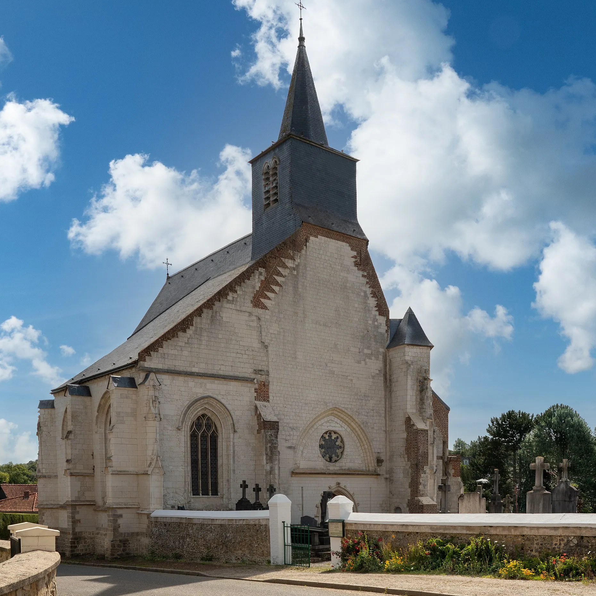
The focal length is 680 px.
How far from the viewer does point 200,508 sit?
69.2 feet

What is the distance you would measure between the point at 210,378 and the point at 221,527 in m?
6.43

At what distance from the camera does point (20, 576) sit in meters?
6.13

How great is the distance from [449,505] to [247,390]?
440 inches

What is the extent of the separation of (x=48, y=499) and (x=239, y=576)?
14285 mm

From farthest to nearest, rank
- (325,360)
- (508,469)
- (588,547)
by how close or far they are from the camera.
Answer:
(508,469) → (325,360) → (588,547)

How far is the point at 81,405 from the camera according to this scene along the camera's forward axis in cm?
2333

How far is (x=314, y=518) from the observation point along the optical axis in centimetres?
2290

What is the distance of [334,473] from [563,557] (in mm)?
14350

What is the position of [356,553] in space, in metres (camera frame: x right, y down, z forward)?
(1.17, 5.16, 13.54)

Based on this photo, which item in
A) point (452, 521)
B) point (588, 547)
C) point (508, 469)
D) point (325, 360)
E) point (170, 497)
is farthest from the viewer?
point (508, 469)

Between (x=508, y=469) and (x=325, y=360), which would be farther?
(x=508, y=469)

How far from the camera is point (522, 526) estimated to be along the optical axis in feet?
37.1

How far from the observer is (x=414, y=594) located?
10.1 meters

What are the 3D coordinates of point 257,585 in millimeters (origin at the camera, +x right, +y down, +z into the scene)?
(-732, 5239, 12222)

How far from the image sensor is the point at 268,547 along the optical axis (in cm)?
1499

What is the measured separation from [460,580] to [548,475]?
39.4 metres

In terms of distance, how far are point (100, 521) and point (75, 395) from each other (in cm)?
440

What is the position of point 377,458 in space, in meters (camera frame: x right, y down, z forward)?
(3.07, 6.16, 25.91)

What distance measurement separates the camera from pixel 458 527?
40.0 ft

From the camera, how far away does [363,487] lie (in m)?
25.3

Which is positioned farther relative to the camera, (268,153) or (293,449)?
(268,153)

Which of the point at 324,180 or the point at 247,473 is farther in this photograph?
the point at 324,180
